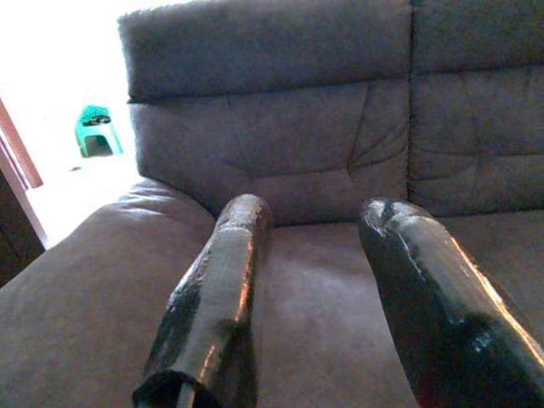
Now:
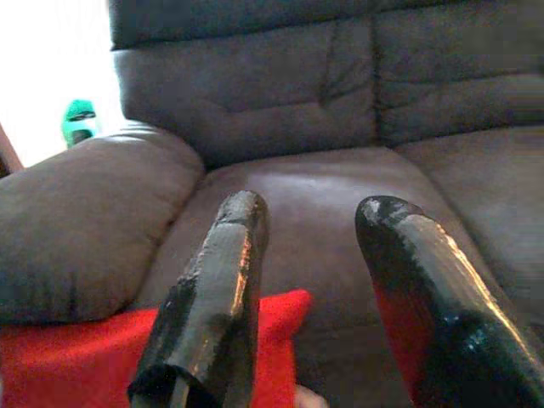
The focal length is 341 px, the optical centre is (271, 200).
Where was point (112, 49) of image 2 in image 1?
[129, 102]
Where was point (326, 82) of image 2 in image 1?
[356, 149]
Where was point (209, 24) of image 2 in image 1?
[231, 80]
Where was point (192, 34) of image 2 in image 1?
[212, 90]
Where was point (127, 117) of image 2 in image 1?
[141, 175]
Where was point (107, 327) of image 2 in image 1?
out of view
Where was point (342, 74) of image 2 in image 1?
[374, 141]
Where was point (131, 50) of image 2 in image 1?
[147, 105]
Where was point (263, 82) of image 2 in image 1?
[287, 147]
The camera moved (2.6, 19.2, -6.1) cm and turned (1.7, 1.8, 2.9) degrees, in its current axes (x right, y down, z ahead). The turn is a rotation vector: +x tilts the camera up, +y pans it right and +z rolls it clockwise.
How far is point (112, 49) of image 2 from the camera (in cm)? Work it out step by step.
Match in image 1: (129, 102)
Lens distortion: small
Without the rotation = (129, 102) rotated by (-1.7, -1.8, -2.9) degrees = (113, 119)
Disparity in y = 119 − 49 = 70 px
Pixels from centre = 119 − 200 = -81 px
Depth = (focal length × move down − pixels from centre × move ahead) ÷ disparity = (341 × 19.2 − (-81) × (-6.1)) ÷ 70 = (6547.2 − 494.1) ÷ 70 = 6053.1 ÷ 70 = 86.5 cm
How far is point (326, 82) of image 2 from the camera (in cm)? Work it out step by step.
Match in image 1: (356, 149)
Lens distortion: small
Without the rotation = (356, 149) rotated by (-1.7, -1.8, -2.9) degrees = (342, 156)
Disparity in y = 156 − 82 = 74 px
Pixels from centre = 156 − 200 = -44 px
Depth = (focal length × move down − pixels from centre × move ahead) ÷ disparity = (341 × 19.2 − (-44) × (-6.1)) ÷ 74 = (6547.2 − 268.4) ÷ 74 = 6278.8 ÷ 74 = 84.8 cm
